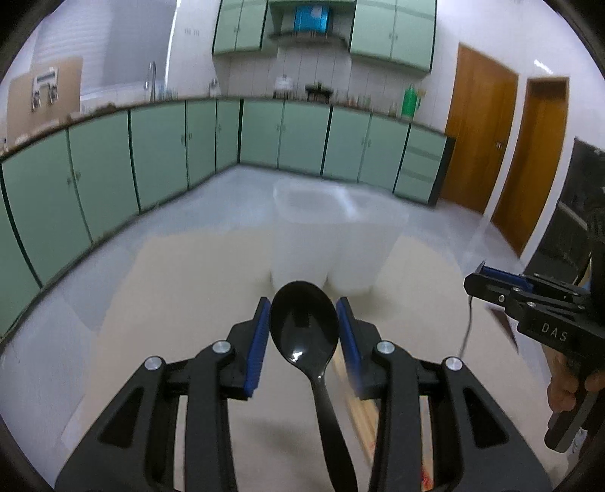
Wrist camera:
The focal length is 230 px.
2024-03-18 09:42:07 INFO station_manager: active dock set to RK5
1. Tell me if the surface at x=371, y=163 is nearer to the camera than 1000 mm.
No
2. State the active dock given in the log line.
RK5
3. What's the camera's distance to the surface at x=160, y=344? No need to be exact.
About 195 mm.
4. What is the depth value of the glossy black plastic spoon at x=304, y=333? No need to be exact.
I'd estimate 115 mm.
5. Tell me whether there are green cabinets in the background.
Yes, there are green cabinets in the background.
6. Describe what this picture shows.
A gripper with blue-lined fingertips is at a black spoon above a pale tabletop with white cups on it, in a kitchen with green cabinets.
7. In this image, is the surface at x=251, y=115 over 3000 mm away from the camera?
No
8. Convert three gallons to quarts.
12 quarts
